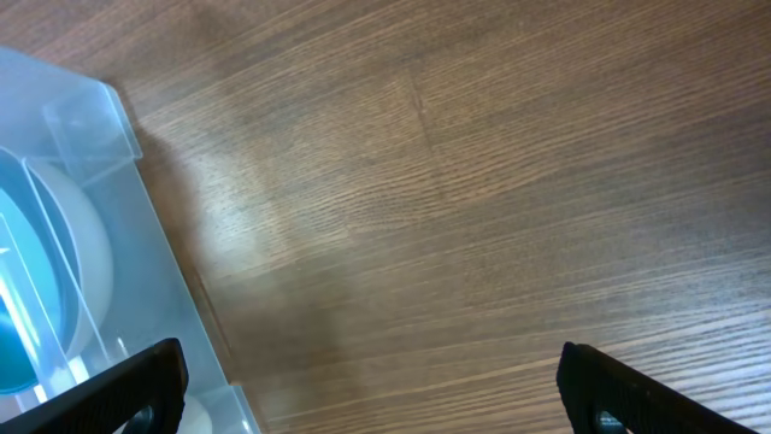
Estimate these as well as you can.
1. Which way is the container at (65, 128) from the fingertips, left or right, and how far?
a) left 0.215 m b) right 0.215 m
a
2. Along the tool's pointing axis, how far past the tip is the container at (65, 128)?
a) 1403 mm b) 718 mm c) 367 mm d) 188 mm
d
